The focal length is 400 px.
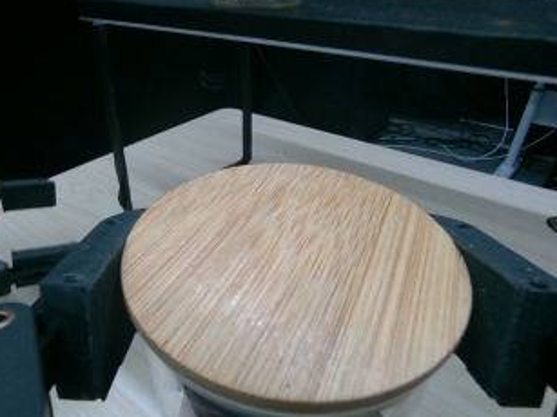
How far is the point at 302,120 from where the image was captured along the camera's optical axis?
6.318 feet

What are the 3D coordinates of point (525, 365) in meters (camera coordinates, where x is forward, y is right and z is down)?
(0.069, 0.041, 0.026)

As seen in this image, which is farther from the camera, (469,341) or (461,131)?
(461,131)

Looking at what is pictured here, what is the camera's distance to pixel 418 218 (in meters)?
0.080

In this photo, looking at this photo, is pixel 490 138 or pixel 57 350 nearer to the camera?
pixel 57 350

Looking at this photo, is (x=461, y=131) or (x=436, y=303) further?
(x=461, y=131)

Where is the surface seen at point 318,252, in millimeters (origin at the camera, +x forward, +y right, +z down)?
(69, 7, 8)

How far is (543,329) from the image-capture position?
0.067 metres

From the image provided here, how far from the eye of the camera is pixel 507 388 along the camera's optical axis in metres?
0.070

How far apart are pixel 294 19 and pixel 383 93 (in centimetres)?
199.8

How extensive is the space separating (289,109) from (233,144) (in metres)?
1.343

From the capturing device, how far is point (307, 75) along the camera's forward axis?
1808 millimetres

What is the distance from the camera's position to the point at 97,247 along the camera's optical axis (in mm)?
73

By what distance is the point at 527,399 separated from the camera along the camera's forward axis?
7.1 centimetres

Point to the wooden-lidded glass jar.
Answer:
[296,290]

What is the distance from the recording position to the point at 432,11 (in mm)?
237

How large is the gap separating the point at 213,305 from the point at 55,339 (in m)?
0.027

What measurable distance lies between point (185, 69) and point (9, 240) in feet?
4.431
